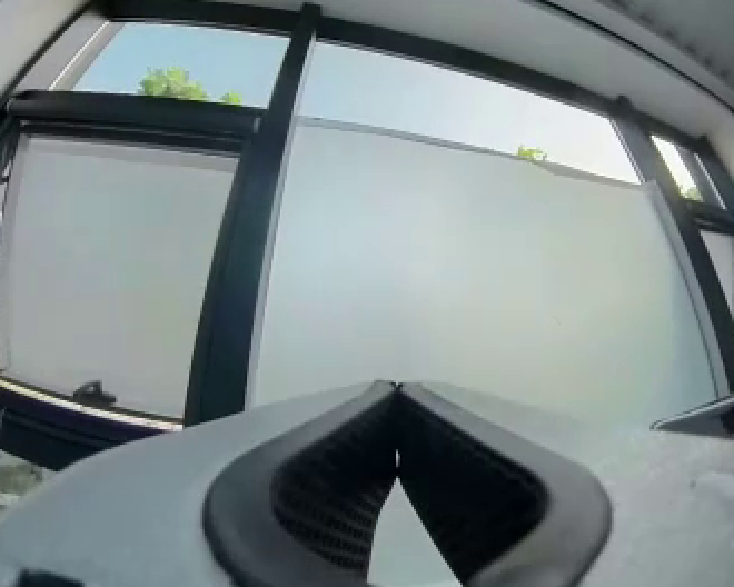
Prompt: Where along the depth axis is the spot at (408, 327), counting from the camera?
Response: Its depth is about 31.7 in.

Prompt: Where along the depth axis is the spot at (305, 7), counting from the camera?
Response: Its depth is about 38.7 in.

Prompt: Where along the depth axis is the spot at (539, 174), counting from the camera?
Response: Its depth is about 42.2 in.

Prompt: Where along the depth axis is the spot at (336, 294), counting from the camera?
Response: Its depth is about 31.4 in.

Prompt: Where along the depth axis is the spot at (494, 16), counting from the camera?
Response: Its depth is about 39.9 in.

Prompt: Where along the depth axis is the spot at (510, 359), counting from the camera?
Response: Its depth is about 32.7 in.

